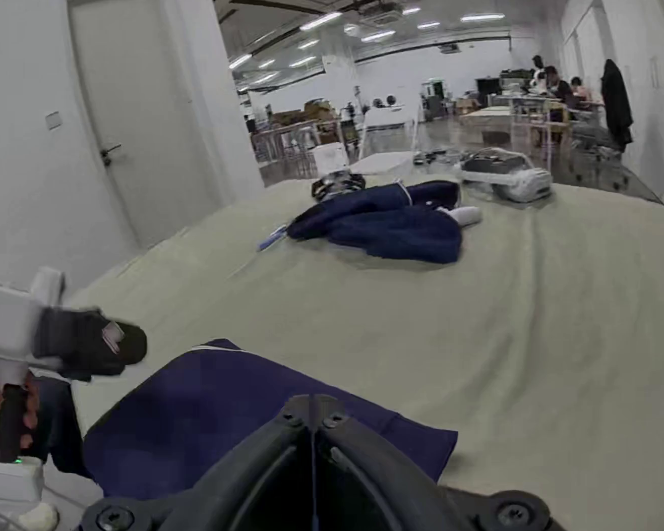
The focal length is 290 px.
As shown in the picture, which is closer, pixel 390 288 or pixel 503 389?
pixel 503 389

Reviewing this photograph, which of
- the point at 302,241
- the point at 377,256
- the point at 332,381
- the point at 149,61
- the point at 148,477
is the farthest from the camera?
the point at 149,61

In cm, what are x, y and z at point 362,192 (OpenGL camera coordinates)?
(6.8, 16.0, -61.6)

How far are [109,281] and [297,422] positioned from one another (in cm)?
94.8

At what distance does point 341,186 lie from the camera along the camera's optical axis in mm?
811

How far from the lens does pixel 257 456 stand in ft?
0.217

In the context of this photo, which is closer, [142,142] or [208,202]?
[142,142]

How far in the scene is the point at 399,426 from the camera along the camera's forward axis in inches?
7.68

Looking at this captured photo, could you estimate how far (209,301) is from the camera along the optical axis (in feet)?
1.625

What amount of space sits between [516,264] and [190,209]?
84.98 inches

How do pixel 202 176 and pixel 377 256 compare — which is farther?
pixel 202 176

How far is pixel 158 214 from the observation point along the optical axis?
180.1 centimetres

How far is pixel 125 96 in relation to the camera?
4.621 ft

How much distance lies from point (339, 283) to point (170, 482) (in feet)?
1.187

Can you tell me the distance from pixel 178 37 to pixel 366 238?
7.708ft

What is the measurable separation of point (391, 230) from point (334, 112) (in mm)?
5350

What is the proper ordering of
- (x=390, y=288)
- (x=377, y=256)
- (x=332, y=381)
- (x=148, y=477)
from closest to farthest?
(x=148, y=477), (x=332, y=381), (x=390, y=288), (x=377, y=256)

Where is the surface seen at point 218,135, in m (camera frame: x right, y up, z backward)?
(-0.889, 1.037, -2.012)

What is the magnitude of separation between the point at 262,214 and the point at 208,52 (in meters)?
1.901

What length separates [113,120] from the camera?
139.2 centimetres

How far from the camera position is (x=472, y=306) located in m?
0.346

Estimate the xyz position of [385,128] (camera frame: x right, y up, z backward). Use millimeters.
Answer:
(375, 934, -1811)

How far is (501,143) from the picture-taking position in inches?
149.74
